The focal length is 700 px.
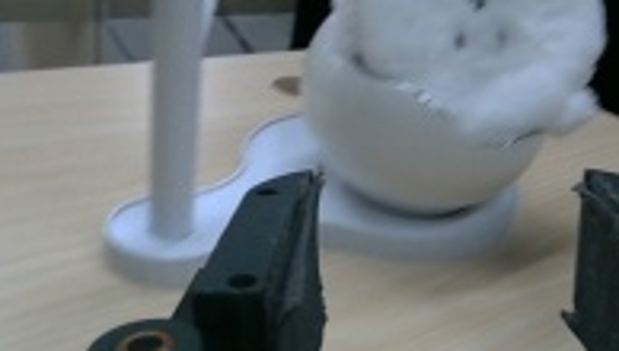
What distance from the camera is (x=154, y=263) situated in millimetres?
310

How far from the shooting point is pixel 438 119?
316 mm

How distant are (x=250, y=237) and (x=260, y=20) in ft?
6.244

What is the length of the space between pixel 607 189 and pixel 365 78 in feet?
0.772

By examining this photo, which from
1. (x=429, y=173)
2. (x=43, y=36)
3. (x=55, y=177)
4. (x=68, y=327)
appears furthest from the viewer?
(x=43, y=36)

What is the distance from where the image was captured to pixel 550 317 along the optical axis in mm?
324

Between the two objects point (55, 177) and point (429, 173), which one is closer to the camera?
point (429, 173)

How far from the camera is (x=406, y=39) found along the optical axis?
32.3cm

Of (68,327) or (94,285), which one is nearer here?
(68,327)

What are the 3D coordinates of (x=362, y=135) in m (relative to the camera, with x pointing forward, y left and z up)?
(0.334, -0.026, 0.019)

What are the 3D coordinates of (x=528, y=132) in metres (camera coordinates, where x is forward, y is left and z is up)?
(0.343, -0.112, 0.022)

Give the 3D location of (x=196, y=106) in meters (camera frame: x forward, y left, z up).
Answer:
(0.303, 0.047, 0.029)

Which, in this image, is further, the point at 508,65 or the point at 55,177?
the point at 55,177

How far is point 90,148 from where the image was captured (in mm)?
426

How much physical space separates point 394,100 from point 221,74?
0.913 ft

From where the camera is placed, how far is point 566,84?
0.346 metres

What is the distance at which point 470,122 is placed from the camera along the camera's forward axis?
33.3 centimetres

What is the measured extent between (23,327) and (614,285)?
250mm

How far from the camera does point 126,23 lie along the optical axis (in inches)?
69.76

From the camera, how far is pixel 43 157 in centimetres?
40.8

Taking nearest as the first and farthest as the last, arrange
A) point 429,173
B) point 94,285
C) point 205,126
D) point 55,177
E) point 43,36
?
point 94,285 → point 429,173 → point 55,177 → point 205,126 → point 43,36

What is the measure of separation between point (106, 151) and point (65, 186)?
0.160 ft

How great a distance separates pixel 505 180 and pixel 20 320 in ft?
0.754
